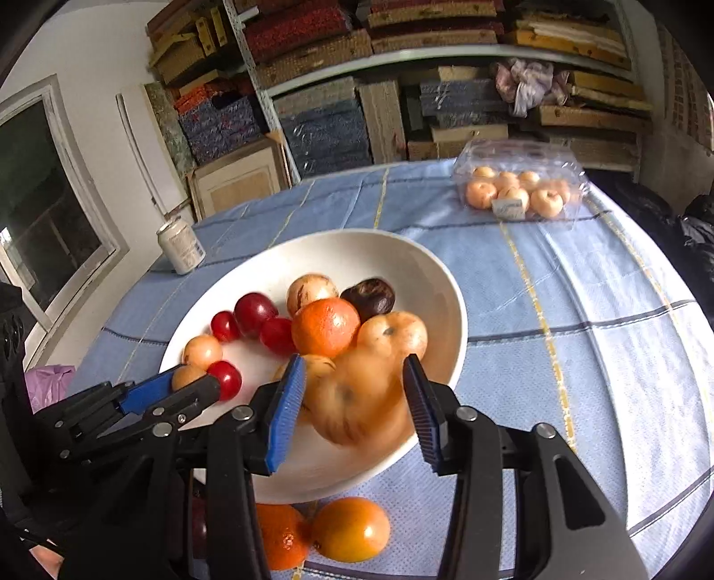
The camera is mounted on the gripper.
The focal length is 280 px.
(1) Tell me how far into the scene point 148,243 sits, measured from the camera.
Solution: About 113.9 centimeters
(2) How far into the scene is point 346,398, counting from the camera?
Solution: About 12.1 centimeters
(3) How much depth separates point 284,420 from point 235,85?
Solution: About 108.3 centimeters
(4) Which lies at the greater depth: point 224,403 or point 400,119?
Solution: Point 400,119
(5) 10 centimeters — is point 343,351 closer than that to the camera? Yes or no?
Solution: No
